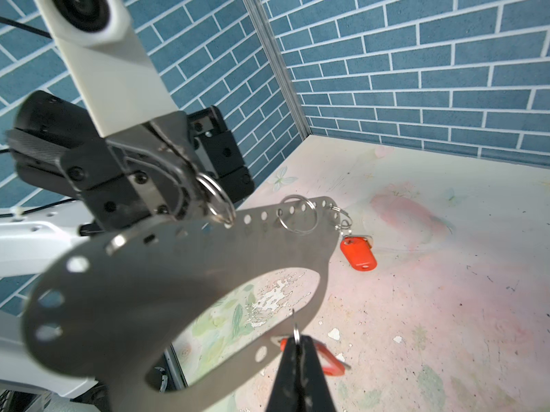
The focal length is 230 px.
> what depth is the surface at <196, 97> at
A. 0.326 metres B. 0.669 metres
B
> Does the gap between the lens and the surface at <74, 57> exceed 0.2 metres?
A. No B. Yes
A
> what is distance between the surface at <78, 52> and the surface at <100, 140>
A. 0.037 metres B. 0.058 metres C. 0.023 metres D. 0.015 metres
A
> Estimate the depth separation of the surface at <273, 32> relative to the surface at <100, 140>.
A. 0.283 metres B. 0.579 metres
B
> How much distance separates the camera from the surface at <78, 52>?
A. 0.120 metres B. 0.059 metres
A
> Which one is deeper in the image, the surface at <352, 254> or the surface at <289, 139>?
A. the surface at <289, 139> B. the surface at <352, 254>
A
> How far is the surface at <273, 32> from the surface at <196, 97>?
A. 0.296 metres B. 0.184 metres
A
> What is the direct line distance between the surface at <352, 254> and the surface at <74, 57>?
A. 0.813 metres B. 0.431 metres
B
